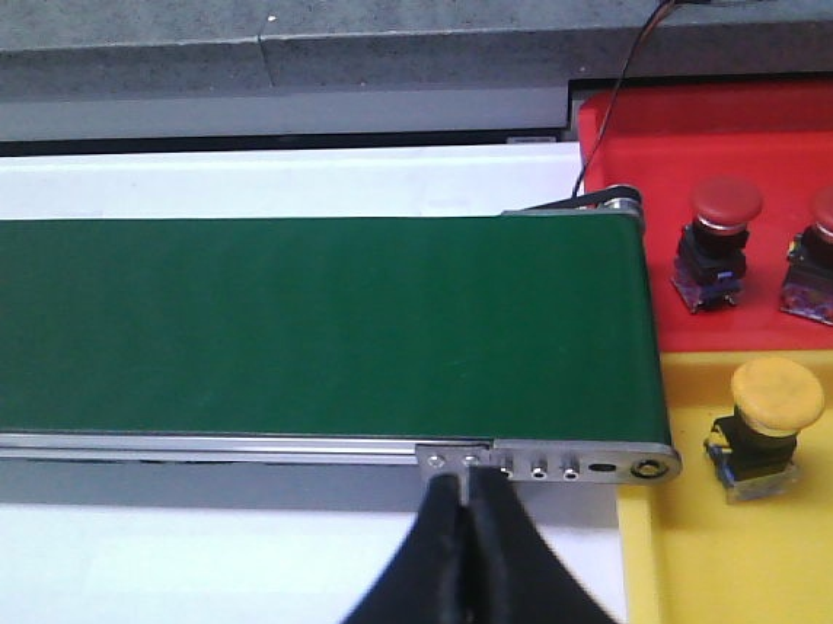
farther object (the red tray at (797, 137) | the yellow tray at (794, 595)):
the red tray
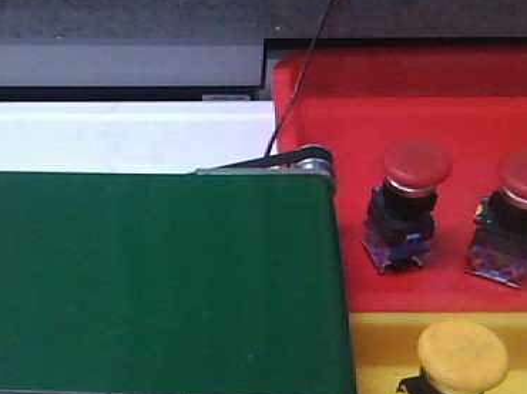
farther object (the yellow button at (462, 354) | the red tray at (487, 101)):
the red tray
